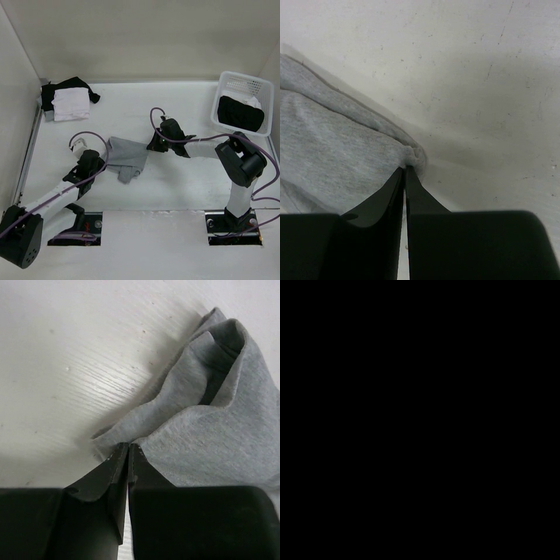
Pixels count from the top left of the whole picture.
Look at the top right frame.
so is the grey T-shirt located at (319, 146) left of the tool tip or what
True or false?
True.
Given the gripper's current pointing direction, how far ahead of the fingertips is the grey T-shirt located at (319, 146)? (in cm)
3.5 centimeters.
